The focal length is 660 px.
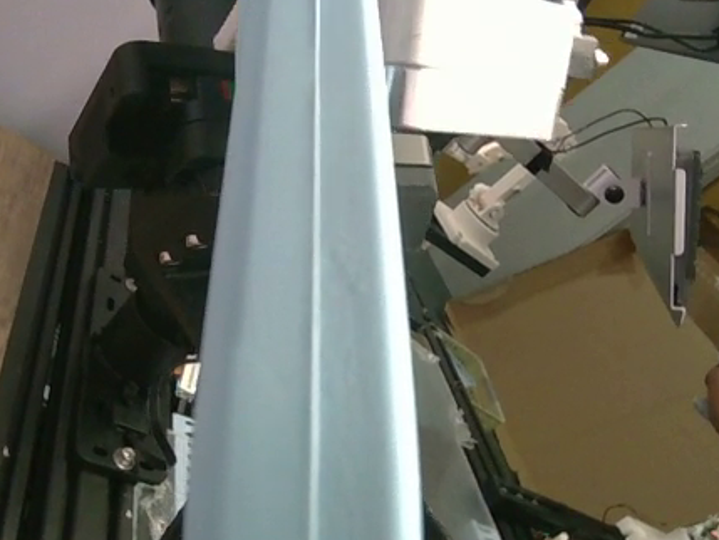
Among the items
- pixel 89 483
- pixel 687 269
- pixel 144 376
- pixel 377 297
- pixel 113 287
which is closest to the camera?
pixel 377 297

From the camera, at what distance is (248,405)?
0.071 meters

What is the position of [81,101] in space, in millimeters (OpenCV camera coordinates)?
(-297, -180, 671)

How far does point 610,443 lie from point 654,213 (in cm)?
257.7

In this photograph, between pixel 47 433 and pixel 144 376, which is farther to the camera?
pixel 144 376

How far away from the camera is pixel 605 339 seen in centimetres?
332.9

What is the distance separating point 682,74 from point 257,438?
4048mm

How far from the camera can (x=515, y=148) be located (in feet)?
2.650

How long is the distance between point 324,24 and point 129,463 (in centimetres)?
40.7

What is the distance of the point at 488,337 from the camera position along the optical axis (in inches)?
144.09

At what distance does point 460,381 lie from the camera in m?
0.985

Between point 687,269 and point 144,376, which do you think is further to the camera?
point 687,269

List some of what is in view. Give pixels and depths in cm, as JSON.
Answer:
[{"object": "phone case", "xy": [309, 341], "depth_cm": 7.5}]

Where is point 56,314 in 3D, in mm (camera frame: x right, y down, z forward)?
(-239, 35, 499)

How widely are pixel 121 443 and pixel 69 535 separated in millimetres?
76

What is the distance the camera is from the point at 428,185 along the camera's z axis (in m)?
0.181

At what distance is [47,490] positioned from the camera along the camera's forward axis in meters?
0.390

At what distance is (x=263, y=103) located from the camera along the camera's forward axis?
0.090 metres
